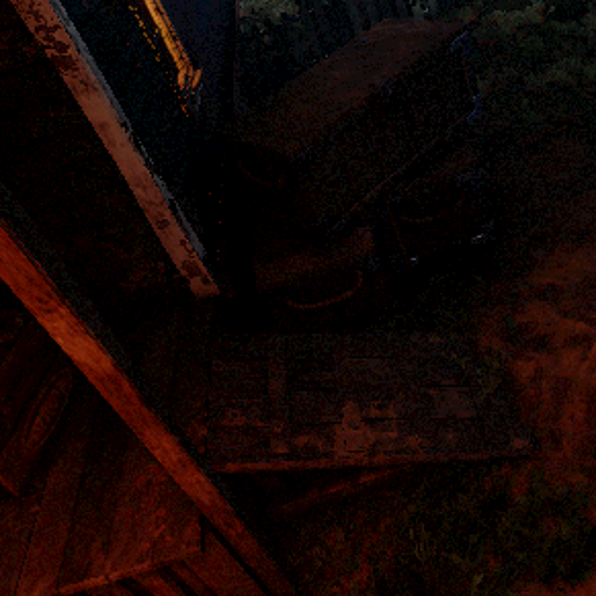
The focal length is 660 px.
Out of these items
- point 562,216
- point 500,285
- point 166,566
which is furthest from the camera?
point 562,216

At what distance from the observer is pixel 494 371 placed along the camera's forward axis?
4.35m

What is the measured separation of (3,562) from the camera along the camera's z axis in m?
3.83

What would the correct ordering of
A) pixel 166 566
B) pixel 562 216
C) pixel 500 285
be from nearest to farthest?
1. pixel 166 566
2. pixel 500 285
3. pixel 562 216

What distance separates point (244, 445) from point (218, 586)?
0.76 m

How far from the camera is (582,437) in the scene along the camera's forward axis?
388 centimetres

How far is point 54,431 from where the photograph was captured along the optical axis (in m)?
4.41

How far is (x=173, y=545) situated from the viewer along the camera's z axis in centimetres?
350

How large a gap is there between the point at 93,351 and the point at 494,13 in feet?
29.1

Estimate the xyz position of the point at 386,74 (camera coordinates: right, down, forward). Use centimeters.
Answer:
(71, -176, 493)

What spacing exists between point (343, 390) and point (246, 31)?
1040 cm

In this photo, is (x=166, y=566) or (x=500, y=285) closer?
(x=166, y=566)

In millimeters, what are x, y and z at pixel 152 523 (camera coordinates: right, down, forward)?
(-730, 1156, 3648)

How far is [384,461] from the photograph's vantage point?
3874 millimetres

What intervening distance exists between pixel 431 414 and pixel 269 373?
1059 mm

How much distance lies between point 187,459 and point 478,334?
2.34 m

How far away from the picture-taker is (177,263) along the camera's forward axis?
4.70 metres

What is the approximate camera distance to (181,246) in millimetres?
4613

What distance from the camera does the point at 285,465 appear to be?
12.6 ft

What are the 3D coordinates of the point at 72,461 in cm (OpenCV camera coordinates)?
(-131, 95, 419)

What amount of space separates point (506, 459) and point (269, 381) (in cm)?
154
